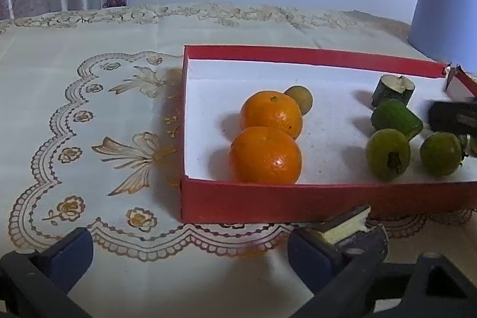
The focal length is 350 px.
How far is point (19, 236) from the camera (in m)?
0.179
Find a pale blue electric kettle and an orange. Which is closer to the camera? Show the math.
Pale blue electric kettle: pixel (454, 25), depth ≈ 40.1 cm
Orange: pixel (265, 155), depth ≈ 19.1 cm
Comparison: 19.1 < 40.1
Closer to the camera: orange
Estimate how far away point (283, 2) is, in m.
1.060
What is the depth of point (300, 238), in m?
0.125
